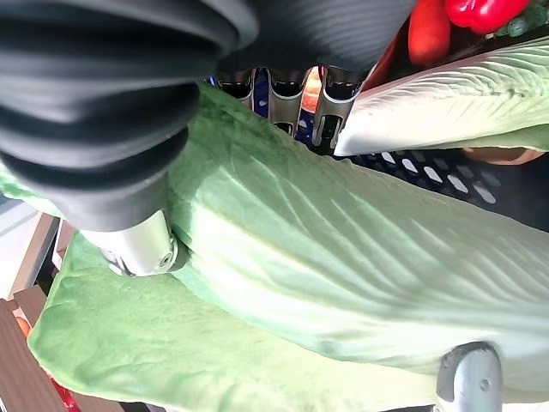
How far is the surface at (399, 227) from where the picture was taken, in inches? 4.5 inches
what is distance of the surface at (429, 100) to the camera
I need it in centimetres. 24.4 centimetres
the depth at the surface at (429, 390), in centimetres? 13.0 centimetres
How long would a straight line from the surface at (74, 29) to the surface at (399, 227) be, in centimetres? 11.8 centimetres
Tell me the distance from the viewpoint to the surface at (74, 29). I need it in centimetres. 3.5 centimetres
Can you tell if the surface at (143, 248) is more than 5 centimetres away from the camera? yes
